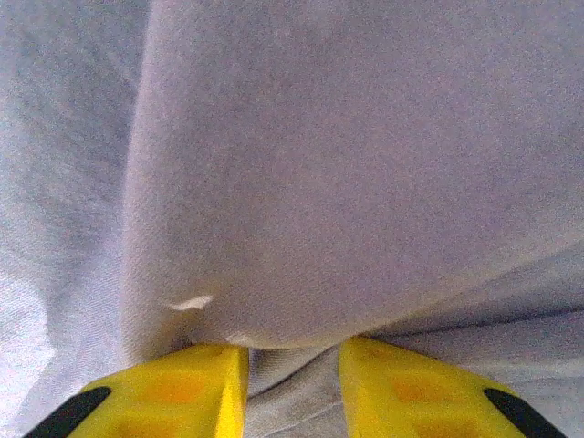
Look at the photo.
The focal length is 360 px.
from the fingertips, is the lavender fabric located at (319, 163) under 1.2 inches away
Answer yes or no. no
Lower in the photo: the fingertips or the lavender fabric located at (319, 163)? the fingertips
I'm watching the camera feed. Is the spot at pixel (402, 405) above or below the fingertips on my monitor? below
